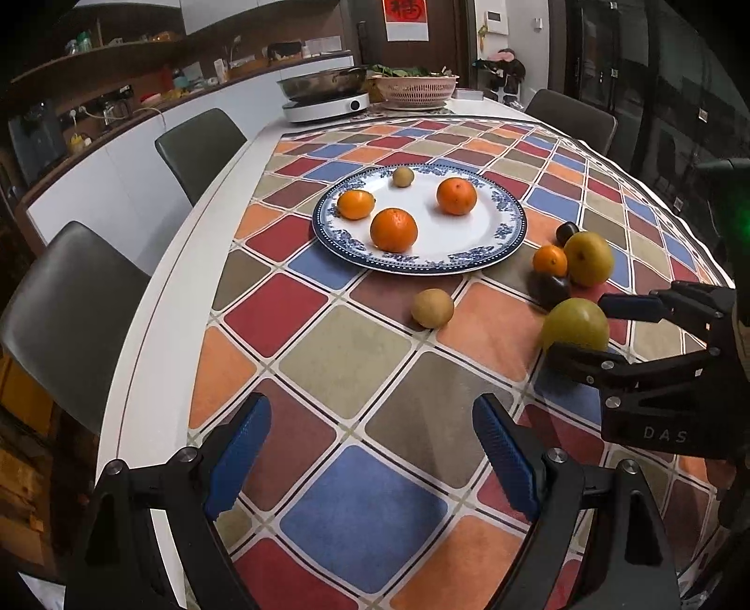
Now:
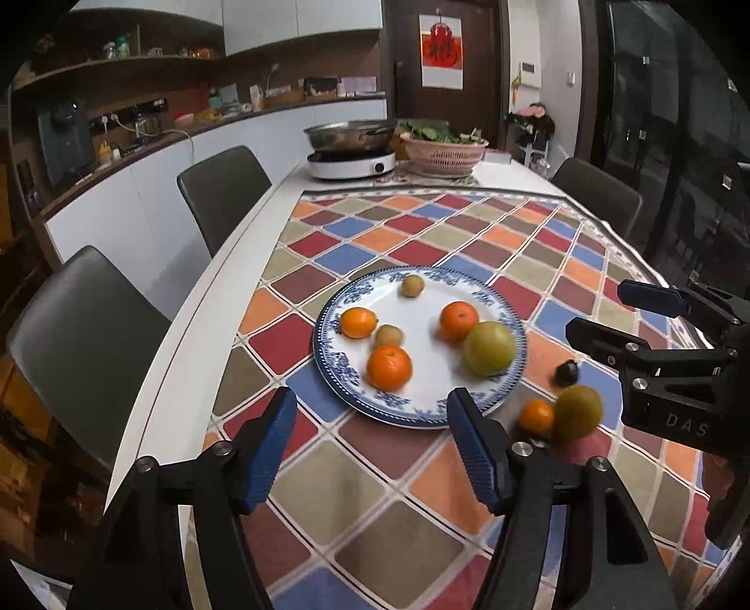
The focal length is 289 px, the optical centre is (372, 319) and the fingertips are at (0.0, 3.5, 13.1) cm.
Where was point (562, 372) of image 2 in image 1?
[563, 231]
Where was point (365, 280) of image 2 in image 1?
[357, 178]
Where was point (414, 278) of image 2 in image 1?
[404, 169]
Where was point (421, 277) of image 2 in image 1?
[410, 169]
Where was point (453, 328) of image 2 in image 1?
[450, 196]
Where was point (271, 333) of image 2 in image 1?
[268, 233]
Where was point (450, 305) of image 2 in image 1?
[445, 181]
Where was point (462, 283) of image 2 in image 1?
[451, 173]
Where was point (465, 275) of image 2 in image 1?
[453, 167]
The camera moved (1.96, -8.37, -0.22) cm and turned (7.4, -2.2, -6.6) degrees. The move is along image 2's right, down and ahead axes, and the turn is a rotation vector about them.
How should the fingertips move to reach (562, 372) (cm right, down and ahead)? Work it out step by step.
In image 1: (563, 231)
Lens distortion: too large to triangulate
Estimated depth ≈ 22.9 cm
Right of the camera ≈ 18.2 cm
Down from the camera ≈ 5.1 cm
Offset = (right, down, depth) − fingertips = (18.2, 5.1, 22.9) − (0.0, 3.5, 13.1) = (18.2, 1.6, 9.8) cm
Is that point where the fingertips would close? no
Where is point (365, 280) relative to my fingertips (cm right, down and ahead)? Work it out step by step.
In image 1: (357, 178)
Lens distortion: too large to triangulate
Estimated depth ≈ 34.9 cm
Right of the camera = (x − centre x) × depth / focal length = (365 − 372) × 34.9 / 289 = -0.8 cm
Down from the camera = (y − centre y) × depth / focal length = (280 − 319) × 34.9 / 289 = -4.7 cm
Offset = (right, down, depth) − fingertips = (-0.8, -4.7, 34.9) − (0.0, 3.5, 13.1) = (-0.8, -8.2, 21.8) cm
Is that point where the fingertips would close? no
